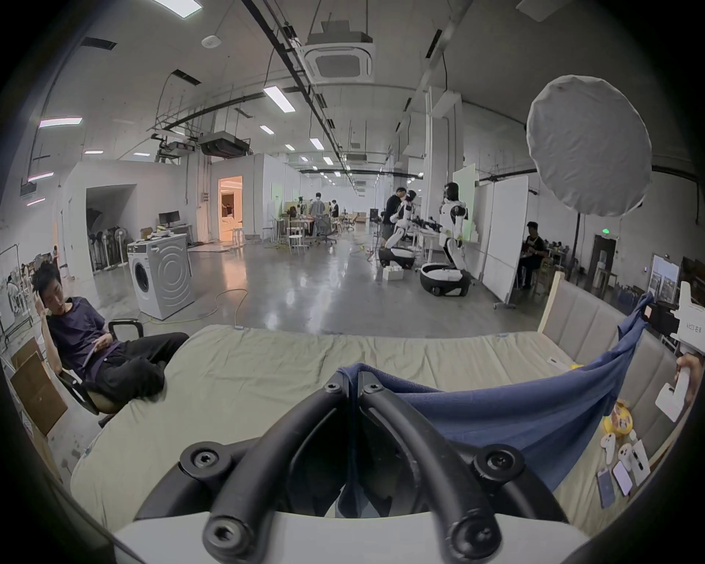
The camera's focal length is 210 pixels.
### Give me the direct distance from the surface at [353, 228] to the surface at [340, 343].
603 cm

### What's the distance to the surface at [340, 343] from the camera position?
89 cm

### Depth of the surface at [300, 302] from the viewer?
243 cm

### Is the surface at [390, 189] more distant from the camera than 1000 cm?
no

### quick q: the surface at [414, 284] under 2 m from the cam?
no

